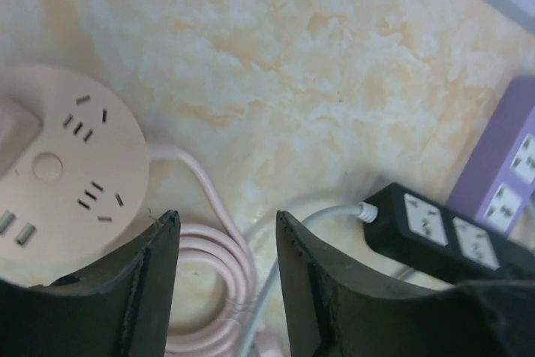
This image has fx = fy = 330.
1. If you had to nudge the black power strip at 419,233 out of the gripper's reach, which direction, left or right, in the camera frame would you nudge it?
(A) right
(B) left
A
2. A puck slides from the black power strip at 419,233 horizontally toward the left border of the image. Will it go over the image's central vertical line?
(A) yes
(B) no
A
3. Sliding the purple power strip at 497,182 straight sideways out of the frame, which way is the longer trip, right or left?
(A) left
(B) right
A
